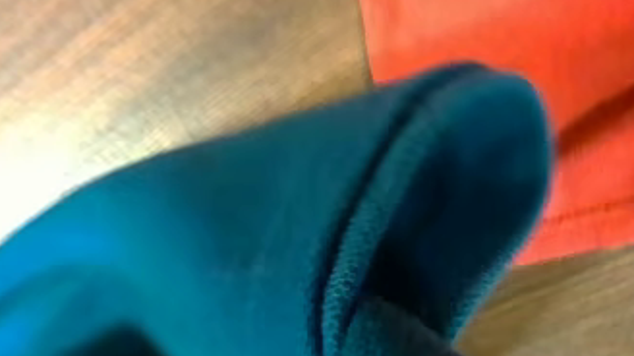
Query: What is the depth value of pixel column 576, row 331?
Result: about 21.6 cm
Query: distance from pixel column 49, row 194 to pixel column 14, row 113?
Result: about 3.9 cm
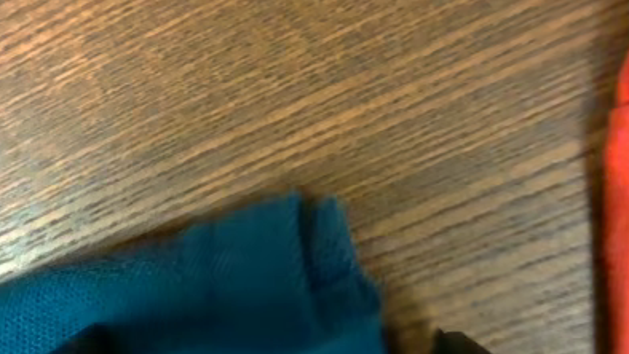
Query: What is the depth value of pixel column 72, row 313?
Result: about 10.1 cm
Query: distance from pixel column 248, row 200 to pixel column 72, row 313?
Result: about 4.2 cm
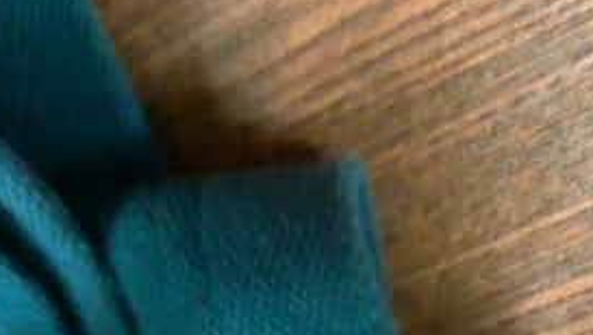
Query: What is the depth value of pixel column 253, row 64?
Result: about 8.2 cm
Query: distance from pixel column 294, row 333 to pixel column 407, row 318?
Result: about 2.5 cm
